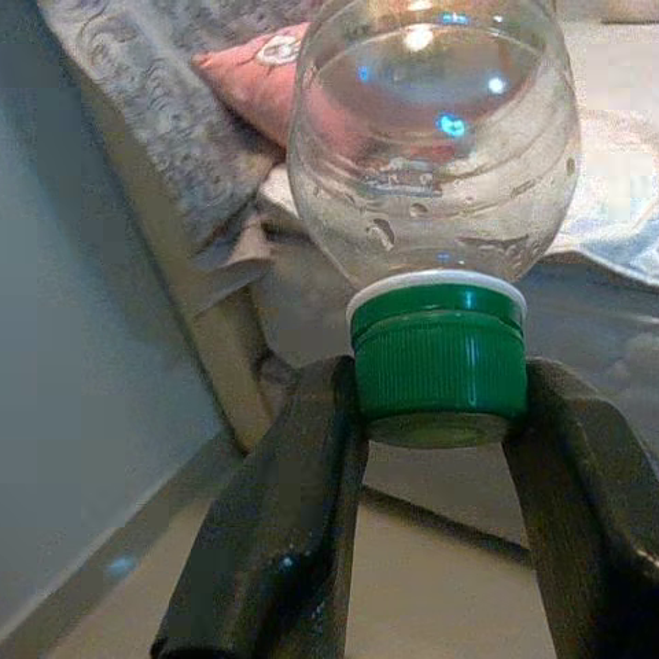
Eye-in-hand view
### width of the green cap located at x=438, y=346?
Around 2.7 cm.

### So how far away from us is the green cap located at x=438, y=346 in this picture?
Around 8.2 cm.

